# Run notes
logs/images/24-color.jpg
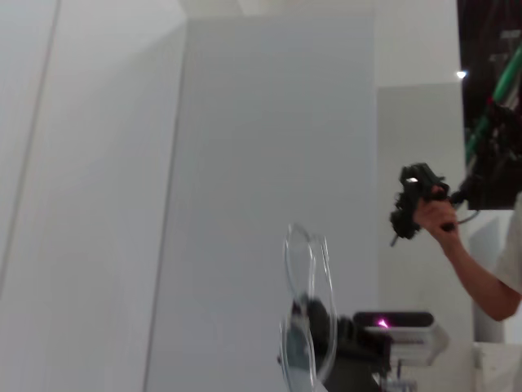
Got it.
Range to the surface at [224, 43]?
~108.4 centimeters
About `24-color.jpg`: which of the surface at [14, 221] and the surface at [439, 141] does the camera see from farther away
the surface at [439, 141]
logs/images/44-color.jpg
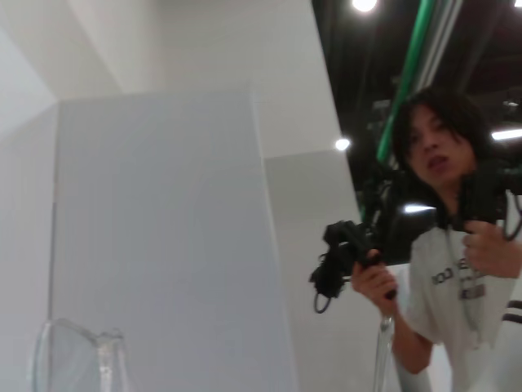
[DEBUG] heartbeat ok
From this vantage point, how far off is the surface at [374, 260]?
~95.6 centimeters
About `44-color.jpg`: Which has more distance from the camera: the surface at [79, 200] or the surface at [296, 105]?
the surface at [296, 105]
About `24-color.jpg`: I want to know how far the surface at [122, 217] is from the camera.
~82.1 centimeters
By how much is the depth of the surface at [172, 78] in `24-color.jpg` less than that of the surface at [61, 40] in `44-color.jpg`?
17.0 centimeters
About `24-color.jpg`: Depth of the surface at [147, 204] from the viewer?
~91.5 centimeters
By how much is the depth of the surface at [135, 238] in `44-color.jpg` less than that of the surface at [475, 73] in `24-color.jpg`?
419.3 centimeters
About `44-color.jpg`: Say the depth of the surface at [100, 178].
~98.9 centimeters
